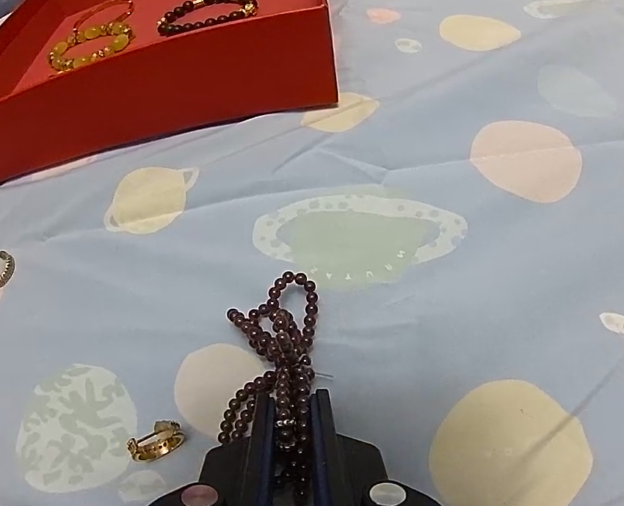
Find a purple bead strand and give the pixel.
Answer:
(281, 332)

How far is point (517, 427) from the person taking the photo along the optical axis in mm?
111

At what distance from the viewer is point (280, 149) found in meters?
0.18

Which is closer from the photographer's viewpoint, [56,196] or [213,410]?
[213,410]

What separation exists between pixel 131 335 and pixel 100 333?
14mm

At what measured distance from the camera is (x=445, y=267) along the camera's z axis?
14.4cm

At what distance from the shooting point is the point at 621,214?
5.71 inches

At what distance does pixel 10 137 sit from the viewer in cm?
18.7

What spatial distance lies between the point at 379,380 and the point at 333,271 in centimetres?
4.0

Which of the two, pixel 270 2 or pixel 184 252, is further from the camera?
pixel 270 2

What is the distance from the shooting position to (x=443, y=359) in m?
0.13

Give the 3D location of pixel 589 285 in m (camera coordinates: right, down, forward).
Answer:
(0.093, 0.009, 0.132)

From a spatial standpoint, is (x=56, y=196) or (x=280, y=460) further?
(x=56, y=196)

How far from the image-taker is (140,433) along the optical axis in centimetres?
12.7

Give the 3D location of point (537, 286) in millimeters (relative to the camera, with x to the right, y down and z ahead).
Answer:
(73, 9, 135)

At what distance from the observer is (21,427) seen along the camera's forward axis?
133 mm

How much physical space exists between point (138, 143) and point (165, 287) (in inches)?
3.42

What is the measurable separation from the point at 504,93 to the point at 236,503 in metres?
0.20
